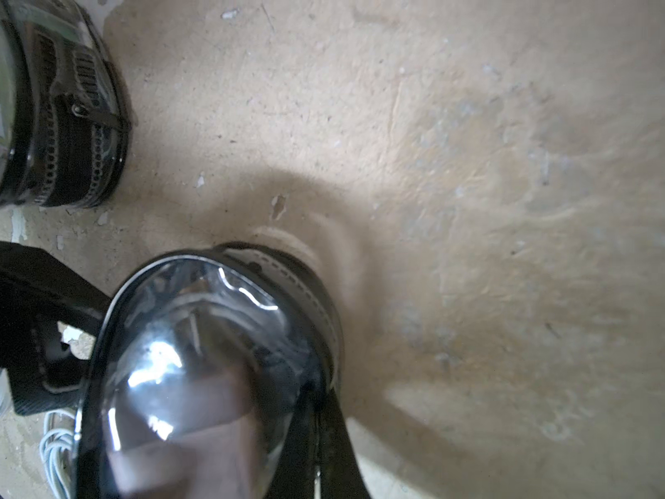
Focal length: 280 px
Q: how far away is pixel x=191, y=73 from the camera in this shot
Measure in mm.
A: I'd estimate 111 millimeters.
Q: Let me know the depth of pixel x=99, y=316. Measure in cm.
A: Maybe 10.1 centimeters.
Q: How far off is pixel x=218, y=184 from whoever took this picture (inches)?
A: Maybe 4.4 inches.
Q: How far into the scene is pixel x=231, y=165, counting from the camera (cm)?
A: Roughly 10.9 centimeters.
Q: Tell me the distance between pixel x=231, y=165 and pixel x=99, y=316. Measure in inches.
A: 2.9 inches or so.
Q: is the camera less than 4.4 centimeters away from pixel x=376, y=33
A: Nope
